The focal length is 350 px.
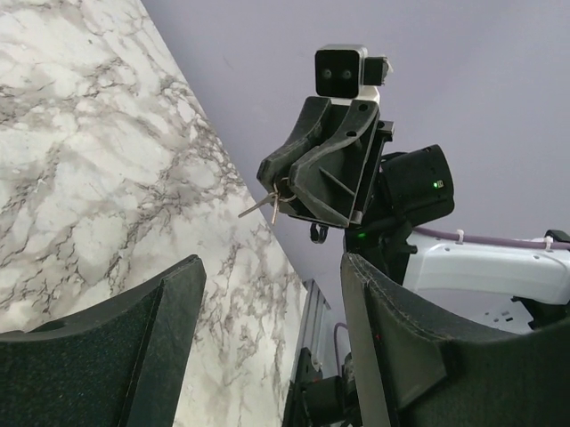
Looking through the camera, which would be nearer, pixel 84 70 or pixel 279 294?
pixel 84 70

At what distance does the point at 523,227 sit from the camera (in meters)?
0.663

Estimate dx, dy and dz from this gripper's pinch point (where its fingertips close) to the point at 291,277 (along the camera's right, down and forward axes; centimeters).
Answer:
(1.4, 10.2, 56.9)

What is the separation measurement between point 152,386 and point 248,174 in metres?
0.642

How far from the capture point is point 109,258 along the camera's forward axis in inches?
12.62

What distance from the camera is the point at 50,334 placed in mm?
63

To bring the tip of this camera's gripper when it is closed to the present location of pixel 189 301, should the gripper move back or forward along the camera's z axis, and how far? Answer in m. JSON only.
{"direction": "back", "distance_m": 0.026}

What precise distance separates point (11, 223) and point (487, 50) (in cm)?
67.8

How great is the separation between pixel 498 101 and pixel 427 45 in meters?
0.155

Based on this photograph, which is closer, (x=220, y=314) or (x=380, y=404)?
(x=380, y=404)

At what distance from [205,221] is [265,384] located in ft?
0.785

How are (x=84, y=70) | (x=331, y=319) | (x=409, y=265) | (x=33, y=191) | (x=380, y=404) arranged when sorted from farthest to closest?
(x=331, y=319), (x=84, y=70), (x=409, y=265), (x=33, y=191), (x=380, y=404)

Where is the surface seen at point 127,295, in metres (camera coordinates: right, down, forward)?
(-0.044, 0.021, 0.096)

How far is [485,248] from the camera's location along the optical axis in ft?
1.221

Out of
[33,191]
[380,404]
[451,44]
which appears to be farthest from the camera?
[451,44]

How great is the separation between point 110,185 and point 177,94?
11.18 inches

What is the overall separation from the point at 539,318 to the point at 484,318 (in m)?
0.059

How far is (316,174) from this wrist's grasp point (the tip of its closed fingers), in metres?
0.088

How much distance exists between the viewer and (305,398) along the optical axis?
20.33 inches

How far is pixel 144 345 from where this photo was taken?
8.6 cm

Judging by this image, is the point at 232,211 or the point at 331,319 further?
the point at 331,319

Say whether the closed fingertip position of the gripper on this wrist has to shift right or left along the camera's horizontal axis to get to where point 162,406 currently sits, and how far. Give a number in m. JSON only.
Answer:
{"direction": "left", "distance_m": 0.029}

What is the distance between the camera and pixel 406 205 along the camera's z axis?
342 millimetres

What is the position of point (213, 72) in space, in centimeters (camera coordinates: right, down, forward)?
(-14.2, -27.6, 65.8)

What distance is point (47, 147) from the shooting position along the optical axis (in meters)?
0.309

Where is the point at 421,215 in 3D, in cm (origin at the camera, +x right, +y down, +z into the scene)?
(13.4, -0.3, 34.9)

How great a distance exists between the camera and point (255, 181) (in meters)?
0.722
